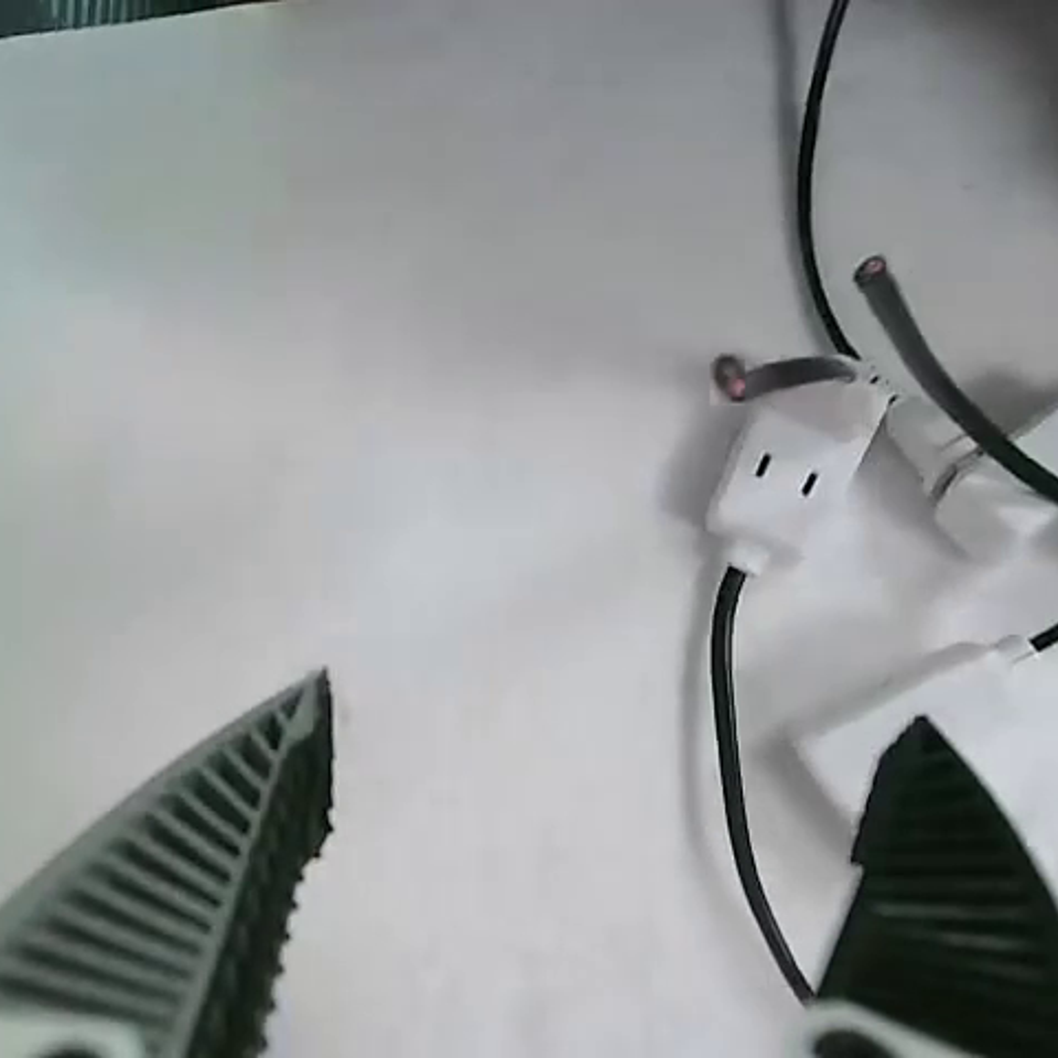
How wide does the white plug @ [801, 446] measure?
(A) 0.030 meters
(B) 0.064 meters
(A) 0.030 meters
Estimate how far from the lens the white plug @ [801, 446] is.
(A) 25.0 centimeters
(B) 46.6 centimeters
(A) 25.0 centimeters
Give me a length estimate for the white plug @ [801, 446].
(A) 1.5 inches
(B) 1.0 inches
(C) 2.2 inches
(C) 2.2 inches
